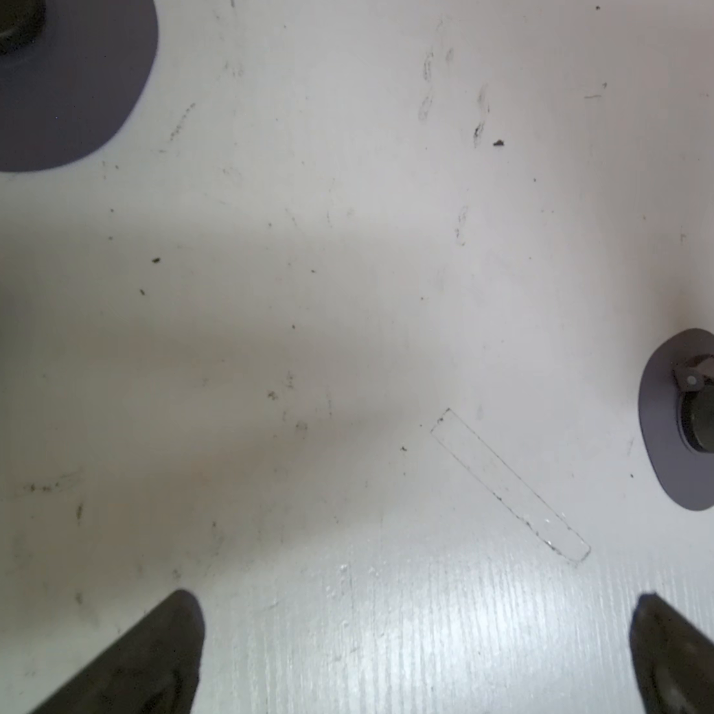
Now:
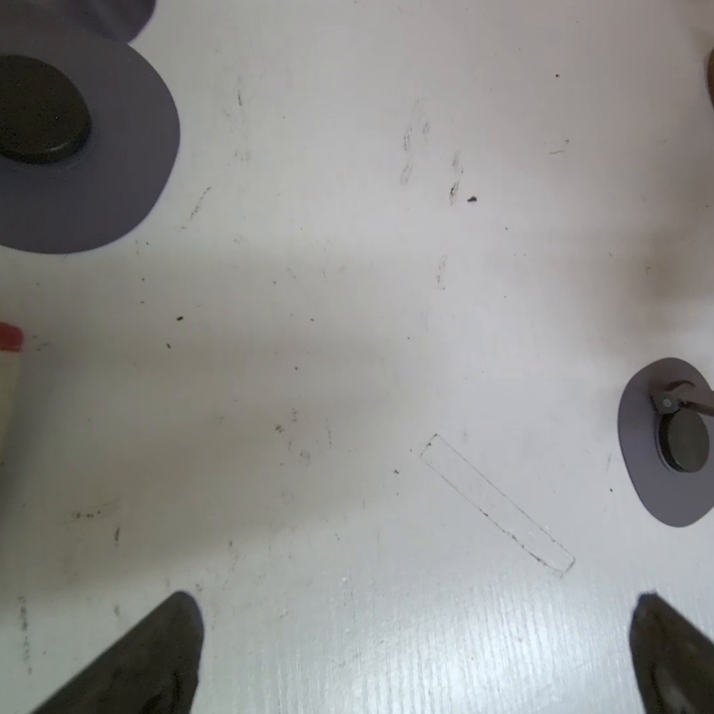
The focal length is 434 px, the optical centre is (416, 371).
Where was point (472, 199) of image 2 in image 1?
[498, 143]
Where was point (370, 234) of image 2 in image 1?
[382, 175]
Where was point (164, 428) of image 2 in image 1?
[137, 389]
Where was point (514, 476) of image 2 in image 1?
[531, 457]
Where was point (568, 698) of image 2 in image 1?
[577, 693]
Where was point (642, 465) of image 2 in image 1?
[662, 445]
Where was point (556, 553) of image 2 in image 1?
[571, 541]
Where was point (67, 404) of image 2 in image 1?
[17, 356]
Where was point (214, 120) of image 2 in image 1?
[200, 22]
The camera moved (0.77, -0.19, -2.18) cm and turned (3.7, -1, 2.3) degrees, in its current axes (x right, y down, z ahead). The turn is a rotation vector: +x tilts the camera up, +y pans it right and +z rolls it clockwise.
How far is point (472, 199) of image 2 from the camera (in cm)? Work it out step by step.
Match in image 1: (498, 143)
Lens distortion: small, but non-square pixels can throw off triangulation
Depth ≈ 21.4 cm
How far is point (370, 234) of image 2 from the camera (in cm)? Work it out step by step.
Match in image 1: (382, 175)
Lens distortion: small, but non-square pixels can throw off triangulation
Depth ≈ 19.0 cm
